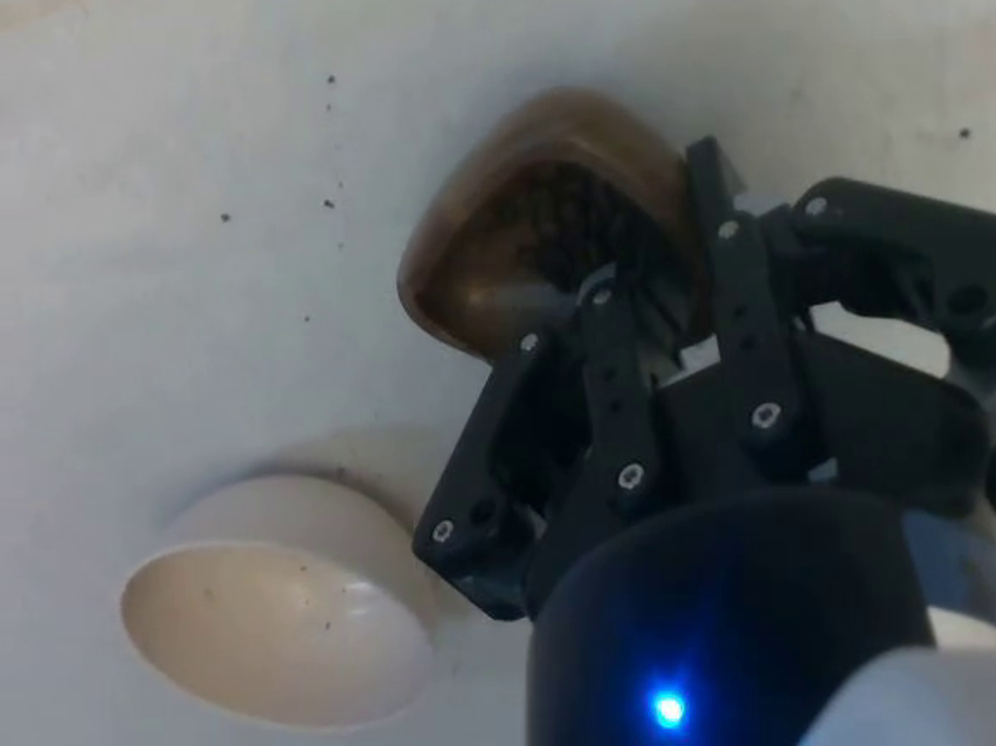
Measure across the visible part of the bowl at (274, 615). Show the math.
Actual size ≈ 10.7 cm
Edge pixels: (137, 568), (432, 627)
Apparent size = sqrt((432 - 137)^2 + (627 - 568)^2) = 301 px
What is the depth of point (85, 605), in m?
0.489
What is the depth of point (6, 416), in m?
0.409
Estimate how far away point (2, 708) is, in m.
0.564
